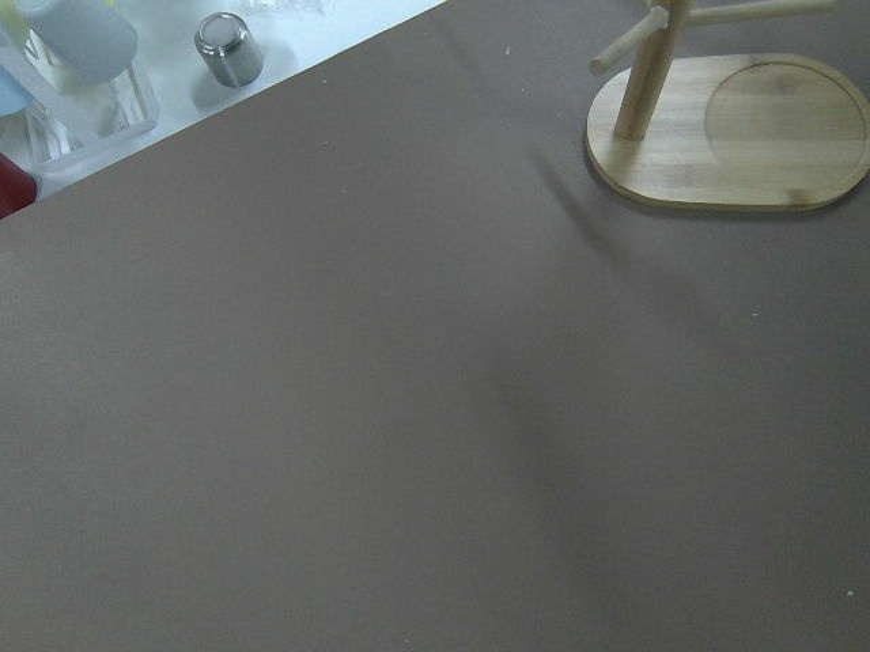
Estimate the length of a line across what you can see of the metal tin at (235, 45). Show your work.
True size ~ 5.6 cm
Edges: (204, 62), (253, 37)
Size in the image = sqrt((253 - 204)**2 + (62 - 37)**2) = 55 px
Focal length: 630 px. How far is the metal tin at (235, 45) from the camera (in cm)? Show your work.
Distance from the camera = focal length * true size / size in the image = 630 * 5.6 / 55 = 64.1 cm
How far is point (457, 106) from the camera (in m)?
0.532
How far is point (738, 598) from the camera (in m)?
0.401
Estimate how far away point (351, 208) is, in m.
0.512
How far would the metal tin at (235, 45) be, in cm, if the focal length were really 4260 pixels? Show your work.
Distance from the camera = focal length * true size / size in the image = 4260 * 5.6 / 55 = 433.7 cm
